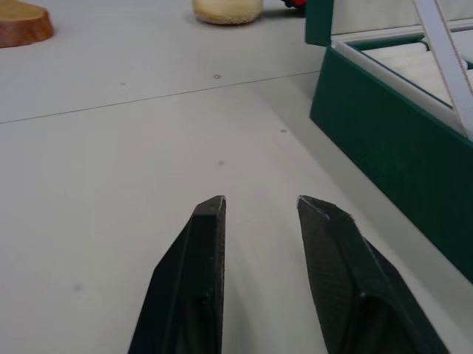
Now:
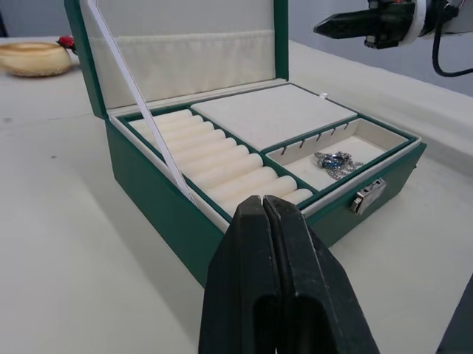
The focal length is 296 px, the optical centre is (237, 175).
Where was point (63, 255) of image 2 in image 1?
[279, 192]
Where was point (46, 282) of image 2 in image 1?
[270, 217]
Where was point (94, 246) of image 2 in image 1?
[309, 189]
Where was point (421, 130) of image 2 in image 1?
out of view
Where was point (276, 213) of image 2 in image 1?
on the gripper
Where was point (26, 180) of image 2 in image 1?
[223, 109]
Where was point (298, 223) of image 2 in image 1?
on the gripper
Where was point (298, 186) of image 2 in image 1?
out of view
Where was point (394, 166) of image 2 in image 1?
out of view
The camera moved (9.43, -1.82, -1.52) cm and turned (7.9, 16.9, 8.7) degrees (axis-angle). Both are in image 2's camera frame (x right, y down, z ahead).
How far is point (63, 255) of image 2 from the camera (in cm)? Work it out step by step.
Match in image 1: (279, 192)
Lens distortion: small
Corrected for the turn = (279, 192) rotated by (-7.9, -16.9, -8.7) degrees = (197, 234)
Disparity in x = 197 - 63 = 134 px
Pixels from centre = 197 - 237 = -40 px
Depth = (focal length * move right - pixels from centre * move ahead) / disparity = (296 * 9.43 - (-40) * (-1.52)) / 134 = (2791.28 - 60.8) / 134 = 2730.48 / 134 = 20.4 cm
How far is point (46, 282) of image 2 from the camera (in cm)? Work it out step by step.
Match in image 1: (270, 217)
Lens distortion: small
Corrected for the turn = (270, 217) rotated by (-7.9, -16.9, -8.7) degrees = (191, 261)
Disparity in x = 191 - 46 = 145 px
Pixels from centre = 191 - 237 = -46 px
Depth = (focal length * move right - pixels from centre * move ahead) / disparity = (296 * 9.43 - (-46) * (-1.52)) / 145 = (2791.28 - 69.92) / 145 = 2721.36 / 145 = 18.8 cm
